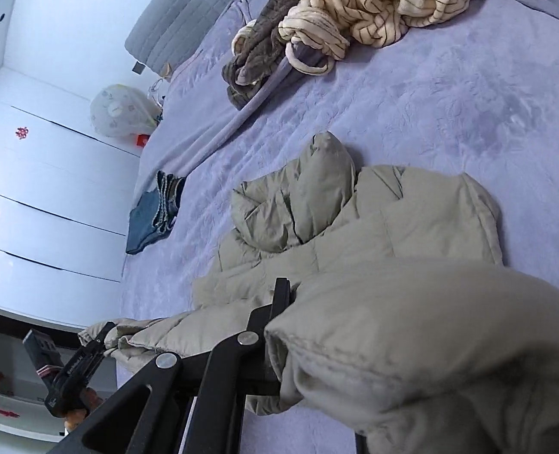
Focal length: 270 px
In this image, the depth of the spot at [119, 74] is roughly 1481 mm.
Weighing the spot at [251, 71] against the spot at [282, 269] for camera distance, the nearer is the spot at [282, 269].
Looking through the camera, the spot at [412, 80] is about 309 mm away.
